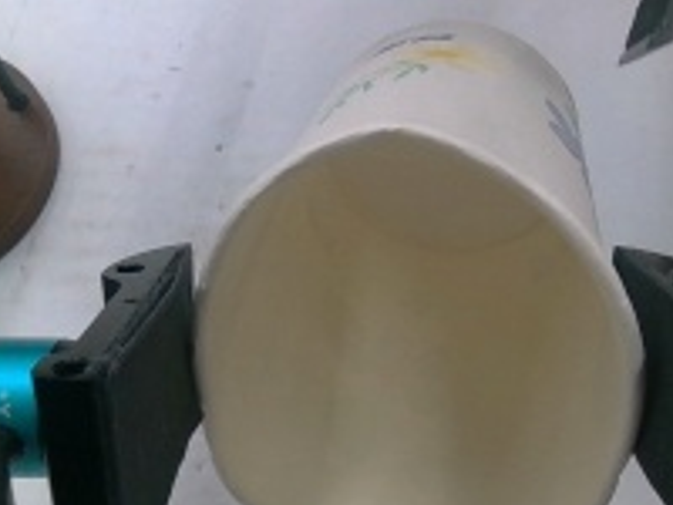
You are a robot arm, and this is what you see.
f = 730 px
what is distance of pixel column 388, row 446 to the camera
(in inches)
4.3
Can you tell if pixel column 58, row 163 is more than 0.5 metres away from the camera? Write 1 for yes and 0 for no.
0
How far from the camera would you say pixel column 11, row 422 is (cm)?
7.8
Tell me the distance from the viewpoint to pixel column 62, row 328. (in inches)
10.2
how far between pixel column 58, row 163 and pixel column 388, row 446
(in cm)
22.5
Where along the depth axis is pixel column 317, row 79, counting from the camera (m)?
0.302
